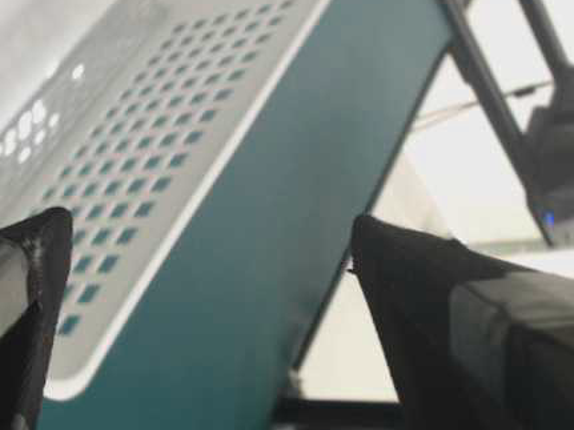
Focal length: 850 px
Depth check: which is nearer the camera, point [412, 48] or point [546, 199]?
point [412, 48]
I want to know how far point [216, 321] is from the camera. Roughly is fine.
about 525 millimeters
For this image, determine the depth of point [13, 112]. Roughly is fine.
about 417 millimeters
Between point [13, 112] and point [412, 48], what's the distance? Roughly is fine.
about 411 millimeters
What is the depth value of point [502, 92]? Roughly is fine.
about 825 millimeters
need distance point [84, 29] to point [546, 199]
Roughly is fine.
about 546 millimeters
